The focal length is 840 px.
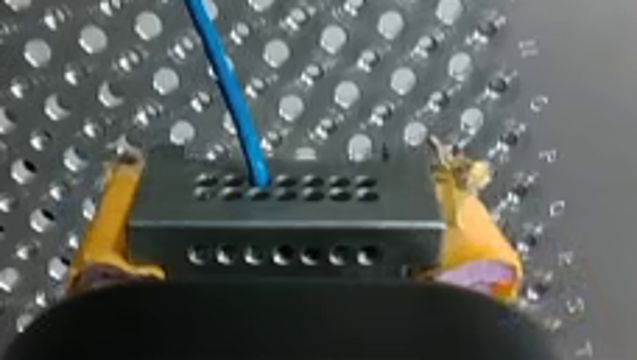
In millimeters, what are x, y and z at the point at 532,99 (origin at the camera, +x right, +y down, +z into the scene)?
(79, -30, 314)

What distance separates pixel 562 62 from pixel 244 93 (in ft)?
0.38

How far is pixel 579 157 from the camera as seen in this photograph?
0.32 metres

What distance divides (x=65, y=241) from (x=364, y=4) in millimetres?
141

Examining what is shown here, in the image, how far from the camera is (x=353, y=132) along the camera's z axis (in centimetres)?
30.4

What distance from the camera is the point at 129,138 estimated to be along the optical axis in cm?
30.1

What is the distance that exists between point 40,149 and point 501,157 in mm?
171

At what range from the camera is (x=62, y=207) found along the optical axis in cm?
30.8

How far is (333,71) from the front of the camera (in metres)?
0.29

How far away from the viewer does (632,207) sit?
32.9 centimetres

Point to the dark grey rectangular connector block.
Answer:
(280,221)

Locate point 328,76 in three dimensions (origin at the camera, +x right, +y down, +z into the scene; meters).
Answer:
(0.003, -0.036, 0.296)

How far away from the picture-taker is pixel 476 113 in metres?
0.31

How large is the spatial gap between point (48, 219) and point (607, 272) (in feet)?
0.71

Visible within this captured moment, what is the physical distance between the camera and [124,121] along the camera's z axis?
298 millimetres
